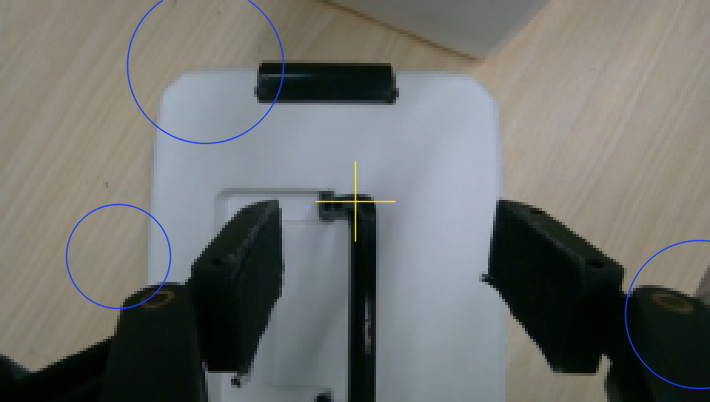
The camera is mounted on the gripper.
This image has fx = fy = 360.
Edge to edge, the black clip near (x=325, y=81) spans 2.0 centimeters.
